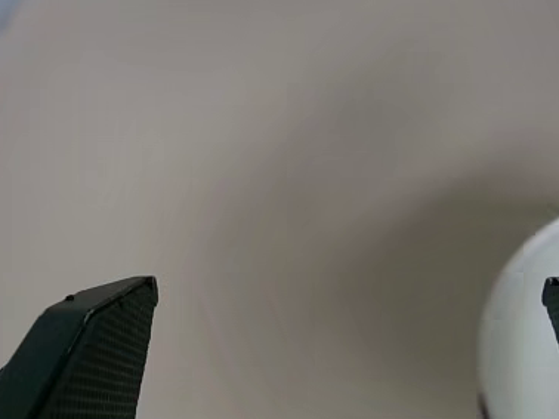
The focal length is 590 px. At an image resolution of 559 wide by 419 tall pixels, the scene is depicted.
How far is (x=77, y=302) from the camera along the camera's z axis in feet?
0.26

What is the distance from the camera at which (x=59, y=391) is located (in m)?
0.06

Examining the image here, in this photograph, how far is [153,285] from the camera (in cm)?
10.0

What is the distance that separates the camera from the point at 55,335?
70 mm

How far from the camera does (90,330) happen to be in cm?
7.2
